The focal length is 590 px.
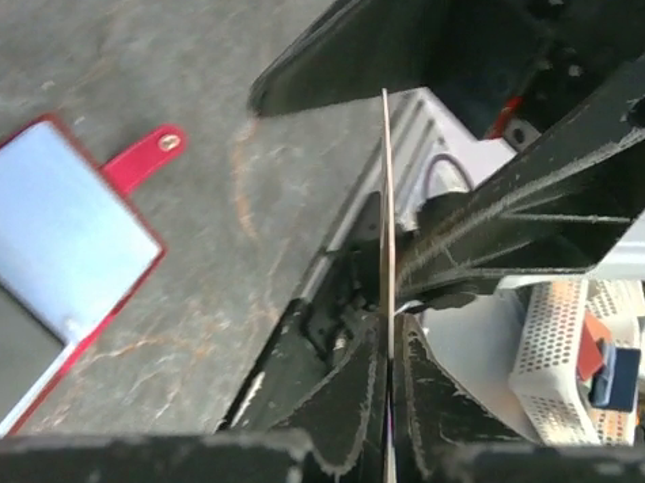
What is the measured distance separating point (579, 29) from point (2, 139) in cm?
28.5

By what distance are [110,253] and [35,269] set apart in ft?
0.139

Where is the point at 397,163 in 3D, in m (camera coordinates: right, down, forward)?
(0.086, -0.089, 0.666)

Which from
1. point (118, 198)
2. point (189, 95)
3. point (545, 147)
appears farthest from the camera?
point (189, 95)

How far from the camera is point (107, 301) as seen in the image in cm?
34.1

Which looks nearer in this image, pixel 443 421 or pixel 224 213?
pixel 443 421

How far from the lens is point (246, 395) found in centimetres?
41.6

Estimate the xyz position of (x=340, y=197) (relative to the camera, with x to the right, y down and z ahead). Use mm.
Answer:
(18, -42, 561)

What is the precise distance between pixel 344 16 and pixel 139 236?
21.9cm

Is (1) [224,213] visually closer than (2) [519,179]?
No

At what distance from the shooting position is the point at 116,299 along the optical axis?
13.60 inches

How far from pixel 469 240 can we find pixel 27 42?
29.6cm

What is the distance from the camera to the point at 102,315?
13.26 inches

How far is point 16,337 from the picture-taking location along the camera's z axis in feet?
0.982

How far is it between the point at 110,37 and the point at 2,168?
0.413ft

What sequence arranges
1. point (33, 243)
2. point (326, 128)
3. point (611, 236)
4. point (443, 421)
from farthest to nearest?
point (326, 128) → point (33, 243) → point (611, 236) → point (443, 421)

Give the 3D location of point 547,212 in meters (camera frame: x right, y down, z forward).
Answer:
(0.066, -0.009, 0.165)

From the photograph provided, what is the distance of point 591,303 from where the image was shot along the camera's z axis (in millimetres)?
896

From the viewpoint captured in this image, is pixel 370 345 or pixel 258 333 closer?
pixel 370 345

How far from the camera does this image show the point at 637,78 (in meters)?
0.140

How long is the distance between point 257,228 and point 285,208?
0.042 m

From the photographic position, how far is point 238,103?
0.475 metres

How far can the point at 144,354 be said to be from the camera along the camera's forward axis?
361mm
